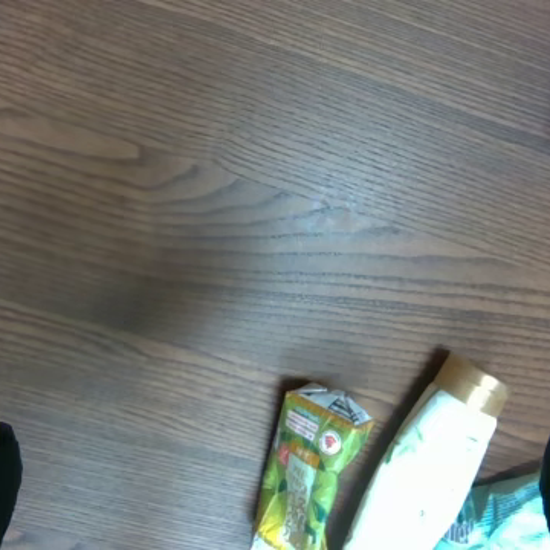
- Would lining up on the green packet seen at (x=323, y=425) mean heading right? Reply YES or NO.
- YES.
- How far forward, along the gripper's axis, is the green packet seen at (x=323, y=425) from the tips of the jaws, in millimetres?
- The gripper's remaining advance to be level with the green packet seen at (x=323, y=425) is 168 mm.
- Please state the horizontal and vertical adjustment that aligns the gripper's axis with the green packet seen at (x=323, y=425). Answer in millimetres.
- To line the gripper up with the green packet seen at (x=323, y=425) in its own frame, it should move 32 mm right and 148 mm down.
